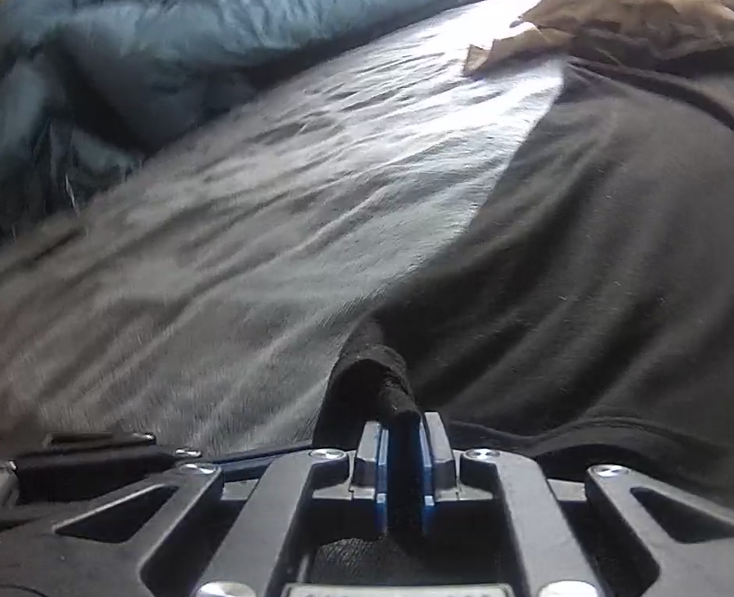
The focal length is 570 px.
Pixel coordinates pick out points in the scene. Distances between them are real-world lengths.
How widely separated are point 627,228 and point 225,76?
948 mm

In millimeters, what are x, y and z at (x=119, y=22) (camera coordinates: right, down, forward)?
(-450, -490, 886)

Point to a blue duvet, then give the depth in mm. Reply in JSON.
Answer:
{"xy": [138, 67], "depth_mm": 862}

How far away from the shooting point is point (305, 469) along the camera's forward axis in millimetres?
91

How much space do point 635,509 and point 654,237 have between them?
0.196 meters

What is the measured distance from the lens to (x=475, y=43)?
2.182 feet

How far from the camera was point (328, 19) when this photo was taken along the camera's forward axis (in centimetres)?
114.4

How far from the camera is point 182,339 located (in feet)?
1.048

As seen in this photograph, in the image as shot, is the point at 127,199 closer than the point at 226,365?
No

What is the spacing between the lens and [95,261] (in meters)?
0.506

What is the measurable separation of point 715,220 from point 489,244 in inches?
4.30

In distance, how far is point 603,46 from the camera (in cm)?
50.8

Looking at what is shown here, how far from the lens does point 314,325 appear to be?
28.4cm

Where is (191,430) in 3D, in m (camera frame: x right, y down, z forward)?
(-0.080, 0.060, 0.249)

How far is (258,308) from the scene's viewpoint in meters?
0.319

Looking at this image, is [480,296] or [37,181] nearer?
[480,296]

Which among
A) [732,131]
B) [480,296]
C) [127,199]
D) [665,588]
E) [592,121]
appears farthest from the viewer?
[127,199]

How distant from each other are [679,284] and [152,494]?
202 mm
